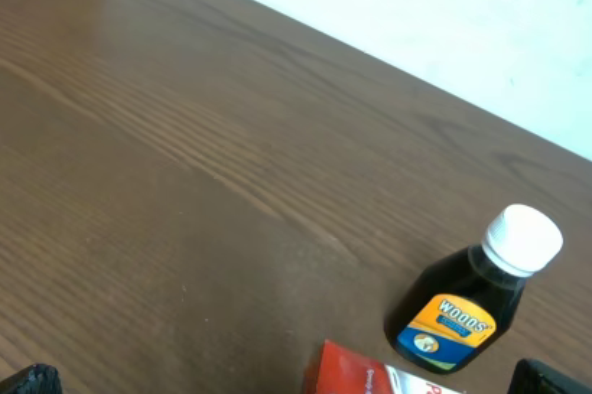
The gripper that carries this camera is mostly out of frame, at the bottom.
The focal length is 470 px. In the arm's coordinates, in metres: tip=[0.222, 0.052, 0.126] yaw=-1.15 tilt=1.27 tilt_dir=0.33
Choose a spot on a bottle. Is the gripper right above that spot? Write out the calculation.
Bottle: at (452, 315)
Spot straight below the gripper: below the picture
Offset right in the picture ≈ 0.123 m
Offset up in the picture ≈ 0.098 m
Picture right, in the arm's axes = (cos(yaw), sin(yaw)) = (cos(-1.15), sin(-1.15)) = (0.408, -0.913)
Picture up, in the arm's axes = (-sin(yaw), cos(yaw)) = (0.913, 0.408)
Move = offset right × picture right + offset up × picture up = 0.123 × (0.408, -0.913) + 0.098 × (0.913, 0.408) = (0.140, -0.072) m
New position = tip + move = (0.222, 0.052) + (0.140, -0.072) = (0.362, -0.020) m
Length of the move = √(0.140² + (-0.072)²) = 0.157 m
Lined up (within 0.02 m)? 0.157 ≥ 0.02, so no
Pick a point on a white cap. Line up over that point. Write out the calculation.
White cap: at (523, 241)
Spot straight below the gripper: below the picture
Offset right in the picture ≈ 0.127 m
Offset up in the picture ≈ 0.102 m
Picture right, in the arm's axes = (cos(yaw), sin(yaw)) = (cos(-1.15), sin(-1.15)) = (0.408, -0.913)
Picture up, in the arm's axes = (-sin(yaw), cos(yaw)) = (0.913, 0.408)
Move = offset right × picture right + offset up × picture up = 0.127 × (0.408, -0.913) + 0.102 × (0.913, 0.408) = (0.145, -0.074) m
New position = tip + move = (0.222, 0.052) + (0.145, -0.074) = (0.367, -0.022) m
Length of the move = √(0.145² + (-0.074)²) = 0.163 m
Lined up before moving (within 0.02 m)? 0.163 ≥ 0.02, so no
